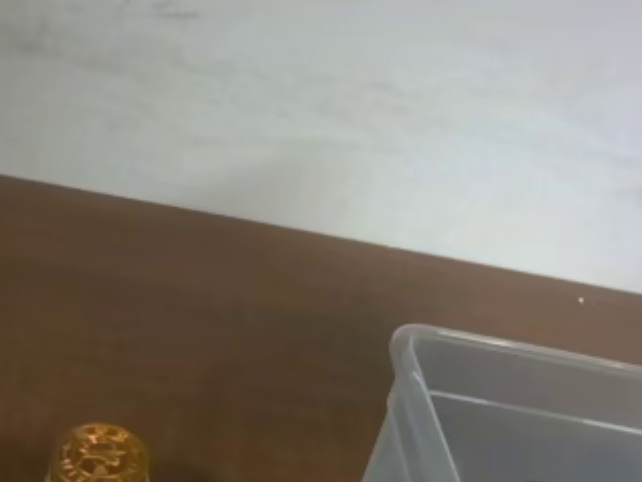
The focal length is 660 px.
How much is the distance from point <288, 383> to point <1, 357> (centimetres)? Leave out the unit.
17.7
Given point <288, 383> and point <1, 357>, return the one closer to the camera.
point <1, 357>
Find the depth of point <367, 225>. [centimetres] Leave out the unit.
65.1
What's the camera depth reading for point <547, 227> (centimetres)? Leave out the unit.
67.7
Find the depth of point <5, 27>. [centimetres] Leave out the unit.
52.8
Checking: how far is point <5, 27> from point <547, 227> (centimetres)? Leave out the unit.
52.7
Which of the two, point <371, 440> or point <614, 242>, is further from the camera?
point <614, 242>
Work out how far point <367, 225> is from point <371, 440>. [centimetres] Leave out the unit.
29.4
